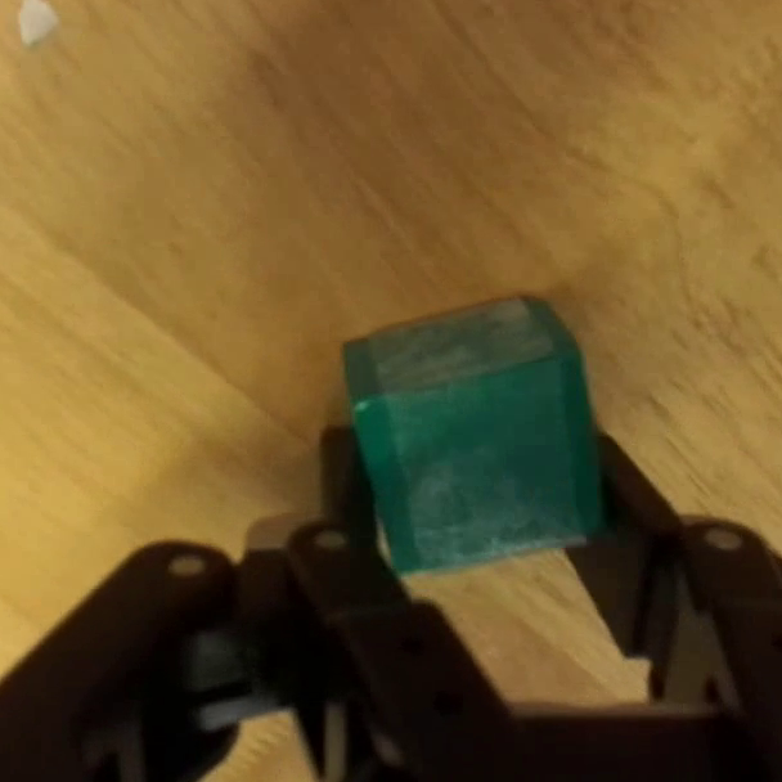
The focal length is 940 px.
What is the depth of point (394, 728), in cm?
8.4
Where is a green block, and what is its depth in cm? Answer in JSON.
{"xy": [488, 453], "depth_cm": 14.0}
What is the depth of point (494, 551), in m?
0.15
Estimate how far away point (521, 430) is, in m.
0.14
